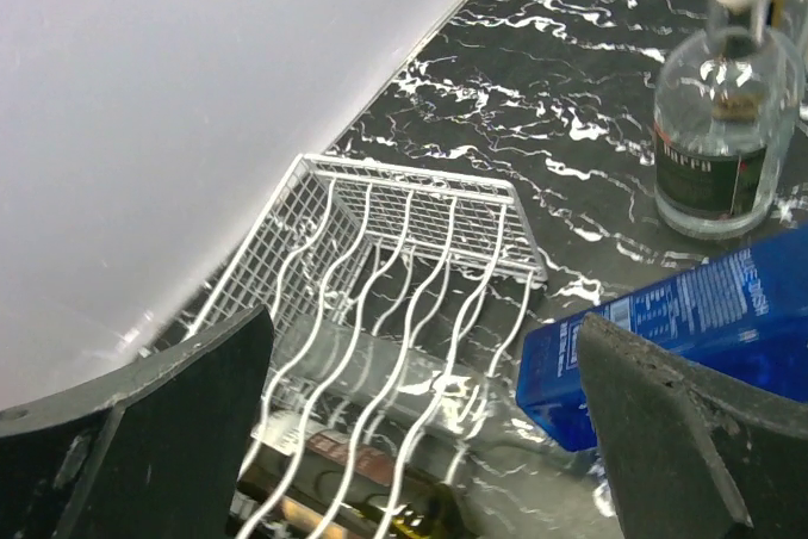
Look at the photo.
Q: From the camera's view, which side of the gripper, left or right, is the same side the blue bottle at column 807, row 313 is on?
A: Right
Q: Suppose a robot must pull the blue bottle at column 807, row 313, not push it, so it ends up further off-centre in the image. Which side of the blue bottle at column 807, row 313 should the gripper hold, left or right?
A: Right
